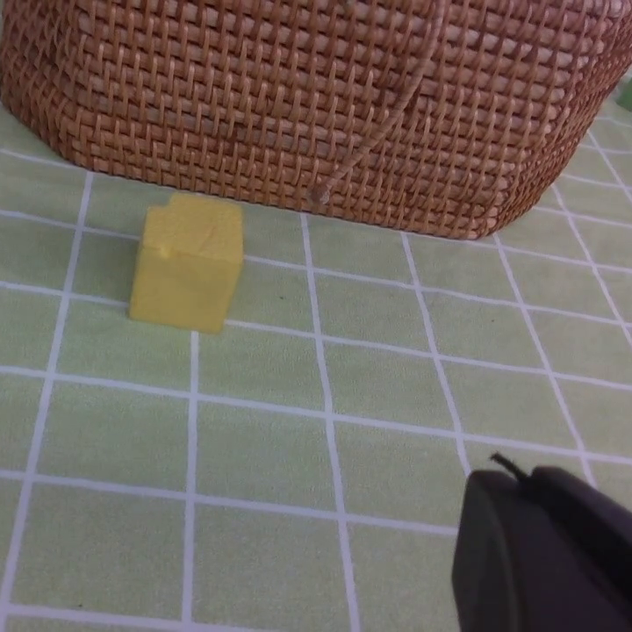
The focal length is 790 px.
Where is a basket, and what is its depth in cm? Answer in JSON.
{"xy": [326, 97], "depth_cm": 30.7}
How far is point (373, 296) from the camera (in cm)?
32.7
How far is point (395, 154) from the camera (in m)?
0.331
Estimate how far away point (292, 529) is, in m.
0.233
